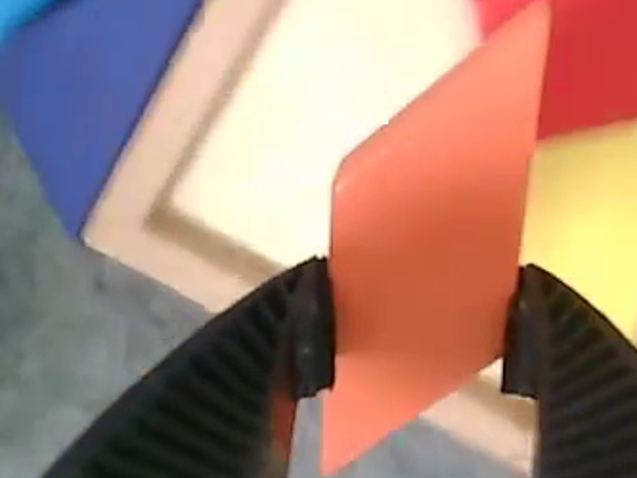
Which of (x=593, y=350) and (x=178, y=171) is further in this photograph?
(x=178, y=171)

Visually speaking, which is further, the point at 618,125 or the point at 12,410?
the point at 12,410

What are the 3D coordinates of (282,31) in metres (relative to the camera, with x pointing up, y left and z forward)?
(0.042, 0.007, 0.173)

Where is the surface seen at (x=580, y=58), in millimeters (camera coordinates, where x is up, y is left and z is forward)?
(35, -51, 162)

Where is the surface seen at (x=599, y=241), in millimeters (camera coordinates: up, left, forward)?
(-1, -60, 180)

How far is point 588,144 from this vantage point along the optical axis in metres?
0.172

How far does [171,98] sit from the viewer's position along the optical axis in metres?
0.177

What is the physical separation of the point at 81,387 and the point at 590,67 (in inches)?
5.44

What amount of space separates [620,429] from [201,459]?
4.5cm

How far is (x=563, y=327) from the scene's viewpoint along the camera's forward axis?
11.2 centimetres

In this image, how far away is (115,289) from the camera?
206 mm

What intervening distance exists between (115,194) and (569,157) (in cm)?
9.4

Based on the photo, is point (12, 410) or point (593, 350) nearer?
point (593, 350)

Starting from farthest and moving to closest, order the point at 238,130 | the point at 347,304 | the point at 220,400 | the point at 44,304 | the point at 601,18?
the point at 44,304 > the point at 238,130 > the point at 601,18 > the point at 347,304 > the point at 220,400

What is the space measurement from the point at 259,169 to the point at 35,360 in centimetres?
7.3

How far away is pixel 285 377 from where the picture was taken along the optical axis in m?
0.111

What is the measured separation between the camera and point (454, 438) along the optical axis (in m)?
0.208

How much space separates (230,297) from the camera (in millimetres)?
194

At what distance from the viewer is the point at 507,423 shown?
194mm

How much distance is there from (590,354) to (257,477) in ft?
0.140

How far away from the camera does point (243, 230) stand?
193 millimetres

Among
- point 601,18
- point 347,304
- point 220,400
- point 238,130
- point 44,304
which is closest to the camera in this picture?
point 220,400
